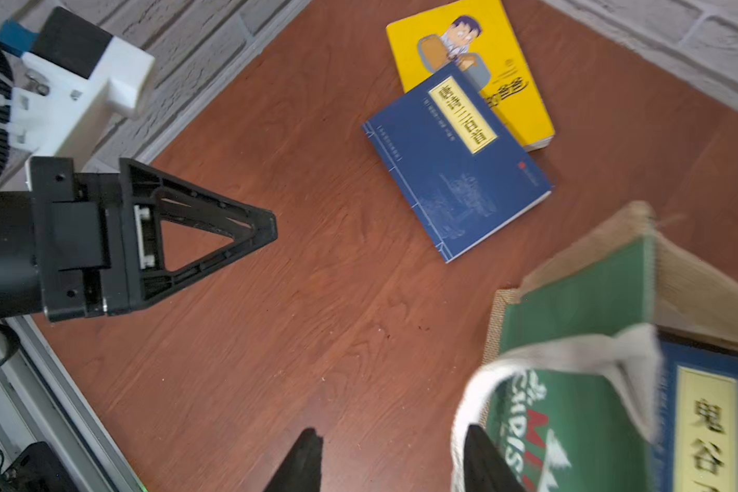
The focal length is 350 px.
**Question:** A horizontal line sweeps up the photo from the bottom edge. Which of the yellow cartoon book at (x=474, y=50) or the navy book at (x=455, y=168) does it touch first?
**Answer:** The navy book.

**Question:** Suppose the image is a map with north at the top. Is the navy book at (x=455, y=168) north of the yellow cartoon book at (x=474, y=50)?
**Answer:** No.

